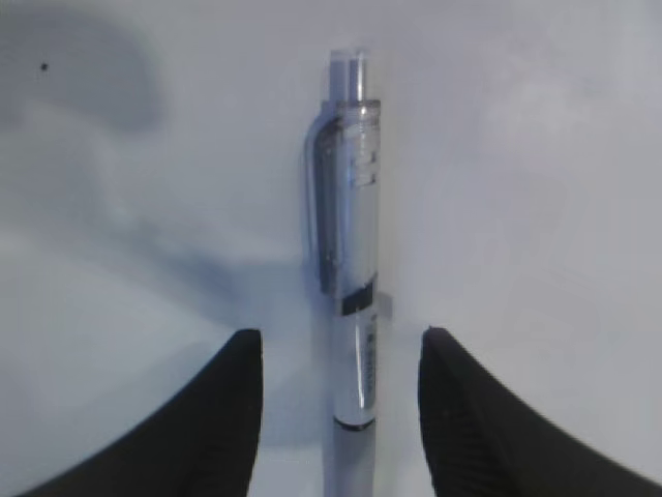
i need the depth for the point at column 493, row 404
The z-distance from the camera to the point at column 493, row 404 is 0.085 meters.
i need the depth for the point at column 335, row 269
The z-distance from the camera to the point at column 335, row 269 is 0.129 meters.
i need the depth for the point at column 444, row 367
The z-distance from the camera to the point at column 444, row 367 is 0.097 meters.
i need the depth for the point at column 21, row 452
The z-distance from the camera to the point at column 21, row 452 is 0.146 meters.
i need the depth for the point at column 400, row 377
The z-distance from the camera to the point at column 400, row 377 is 0.145 meters.
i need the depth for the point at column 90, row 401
The z-distance from the camera to the point at column 90, row 401 is 0.142 meters.
